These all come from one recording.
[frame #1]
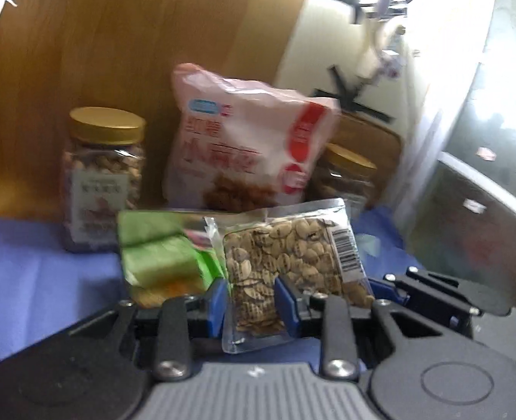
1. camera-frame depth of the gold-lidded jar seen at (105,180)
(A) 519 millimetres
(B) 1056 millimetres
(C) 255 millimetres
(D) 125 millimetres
(C) 255 millimetres
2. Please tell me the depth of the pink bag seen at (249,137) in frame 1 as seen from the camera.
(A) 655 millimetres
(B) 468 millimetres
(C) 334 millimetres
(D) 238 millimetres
(C) 334 millimetres
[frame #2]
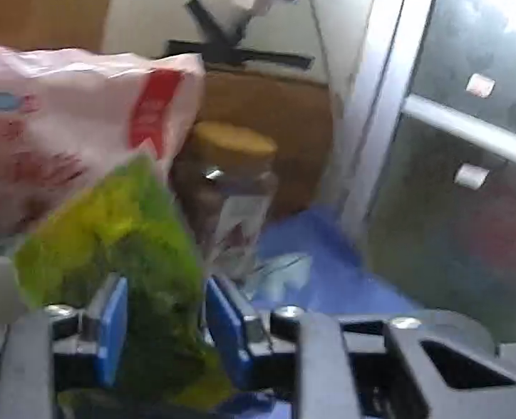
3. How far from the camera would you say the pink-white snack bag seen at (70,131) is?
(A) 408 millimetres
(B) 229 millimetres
(A) 408 millimetres
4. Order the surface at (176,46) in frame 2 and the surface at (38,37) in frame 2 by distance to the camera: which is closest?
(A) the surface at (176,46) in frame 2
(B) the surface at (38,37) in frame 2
(B) the surface at (38,37) in frame 2
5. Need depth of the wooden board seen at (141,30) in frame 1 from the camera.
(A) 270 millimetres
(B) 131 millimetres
(A) 270 millimetres
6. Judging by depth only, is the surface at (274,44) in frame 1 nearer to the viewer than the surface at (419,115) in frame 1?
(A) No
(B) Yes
(B) Yes
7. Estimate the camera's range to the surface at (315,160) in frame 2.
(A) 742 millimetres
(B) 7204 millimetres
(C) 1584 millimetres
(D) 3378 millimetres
(A) 742 millimetres
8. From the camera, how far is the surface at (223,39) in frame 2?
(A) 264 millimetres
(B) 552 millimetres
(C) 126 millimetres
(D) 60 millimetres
(B) 552 millimetres
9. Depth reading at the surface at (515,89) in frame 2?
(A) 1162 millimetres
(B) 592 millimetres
(B) 592 millimetres
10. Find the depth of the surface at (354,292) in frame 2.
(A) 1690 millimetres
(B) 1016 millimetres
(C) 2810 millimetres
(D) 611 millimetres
(D) 611 millimetres
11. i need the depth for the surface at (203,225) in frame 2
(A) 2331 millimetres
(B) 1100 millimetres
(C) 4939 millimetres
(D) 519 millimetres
(D) 519 millimetres
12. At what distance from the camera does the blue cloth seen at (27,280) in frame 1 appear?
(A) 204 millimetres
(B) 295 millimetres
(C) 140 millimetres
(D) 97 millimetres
(A) 204 millimetres
